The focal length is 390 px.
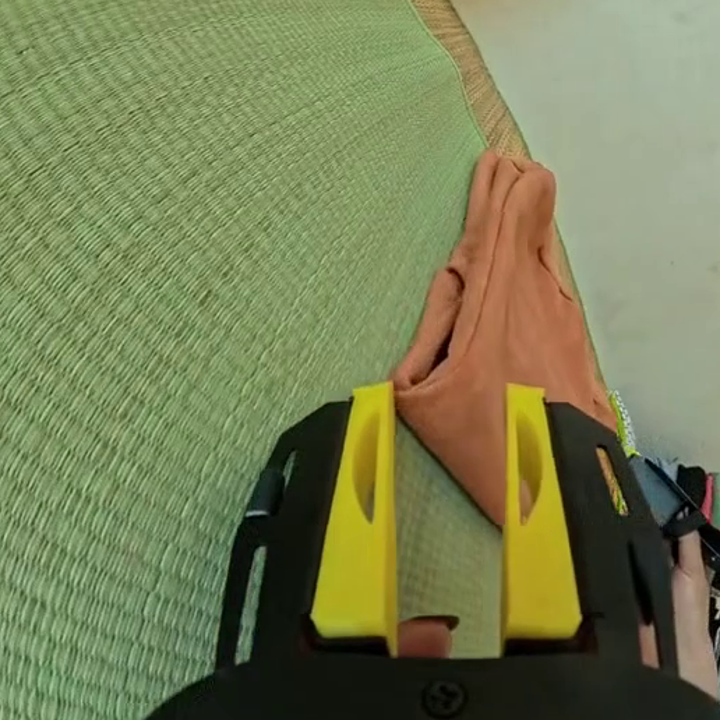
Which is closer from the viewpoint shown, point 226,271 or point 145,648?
point 145,648

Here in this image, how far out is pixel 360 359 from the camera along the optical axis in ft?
0.708

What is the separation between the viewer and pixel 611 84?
533 millimetres

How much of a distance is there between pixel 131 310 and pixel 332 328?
102 millimetres

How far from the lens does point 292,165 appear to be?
197 millimetres

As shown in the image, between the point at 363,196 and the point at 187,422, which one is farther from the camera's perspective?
the point at 363,196

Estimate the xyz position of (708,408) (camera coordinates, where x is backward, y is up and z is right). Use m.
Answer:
(-0.951, -0.132, 1.144)

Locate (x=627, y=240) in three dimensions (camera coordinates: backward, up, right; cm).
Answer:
(-73.3, 29.1, 58.8)

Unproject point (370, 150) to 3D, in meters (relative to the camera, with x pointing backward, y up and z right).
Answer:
(-0.255, 0.146, 0.002)

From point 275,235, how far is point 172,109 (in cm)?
7.7

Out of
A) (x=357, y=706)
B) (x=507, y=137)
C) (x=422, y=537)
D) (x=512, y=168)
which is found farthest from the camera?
(x=507, y=137)

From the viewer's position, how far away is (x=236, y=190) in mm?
169

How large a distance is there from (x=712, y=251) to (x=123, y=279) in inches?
41.54

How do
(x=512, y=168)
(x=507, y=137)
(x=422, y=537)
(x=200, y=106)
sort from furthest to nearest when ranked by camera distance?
(x=507, y=137) → (x=512, y=168) → (x=422, y=537) → (x=200, y=106)

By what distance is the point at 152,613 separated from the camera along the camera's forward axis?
105 millimetres

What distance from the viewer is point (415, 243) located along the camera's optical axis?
11.14 inches

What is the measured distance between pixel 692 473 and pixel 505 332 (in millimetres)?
1236

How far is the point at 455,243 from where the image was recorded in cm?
33.5

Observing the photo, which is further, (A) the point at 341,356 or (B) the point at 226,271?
(A) the point at 341,356

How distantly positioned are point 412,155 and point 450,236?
0.252 ft

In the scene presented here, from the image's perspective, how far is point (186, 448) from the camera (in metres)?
0.134

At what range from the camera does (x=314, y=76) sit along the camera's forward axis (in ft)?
0.717

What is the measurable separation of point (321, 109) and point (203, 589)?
0.256 metres
